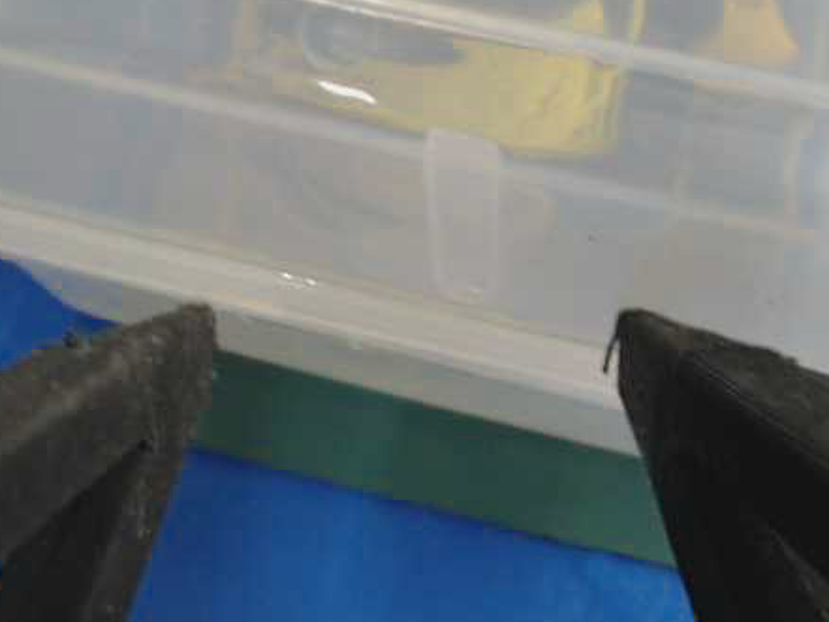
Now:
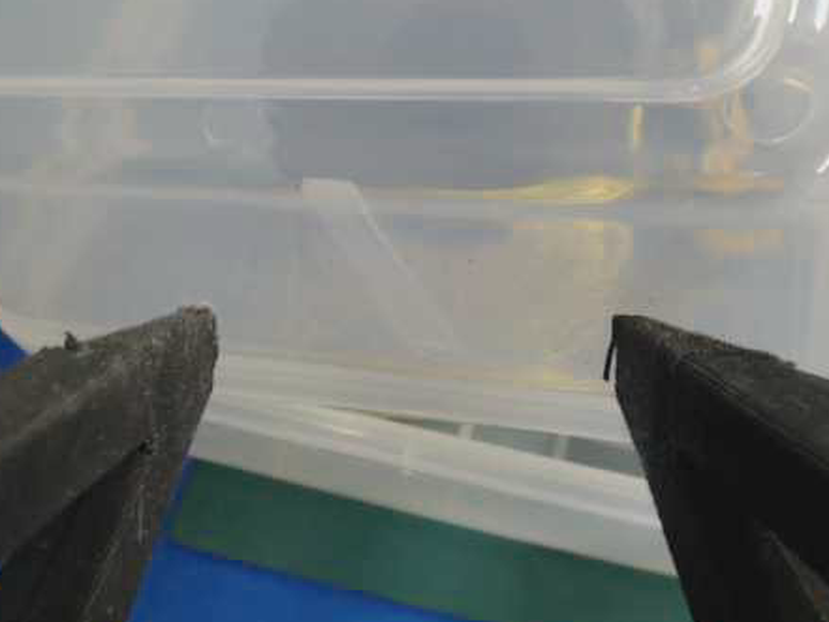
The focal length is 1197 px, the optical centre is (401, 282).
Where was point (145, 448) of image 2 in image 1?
on the gripper
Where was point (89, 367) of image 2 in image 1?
on the gripper
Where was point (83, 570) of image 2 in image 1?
on the gripper
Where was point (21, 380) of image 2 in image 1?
on the gripper
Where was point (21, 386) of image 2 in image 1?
on the gripper
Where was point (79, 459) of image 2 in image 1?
on the gripper
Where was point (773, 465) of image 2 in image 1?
on the gripper
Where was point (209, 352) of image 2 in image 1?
on the gripper
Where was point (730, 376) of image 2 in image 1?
on the gripper
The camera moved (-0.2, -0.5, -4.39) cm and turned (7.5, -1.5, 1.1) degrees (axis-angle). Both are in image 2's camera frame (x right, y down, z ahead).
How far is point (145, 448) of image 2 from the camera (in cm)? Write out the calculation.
Match in image 1: it moves with the camera, so can't triangulate
Estimated depth ≈ 14.1 cm
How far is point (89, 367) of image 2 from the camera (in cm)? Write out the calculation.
Match in image 1: it moves with the camera, so can't triangulate
Estimated depth ≈ 12.8 cm
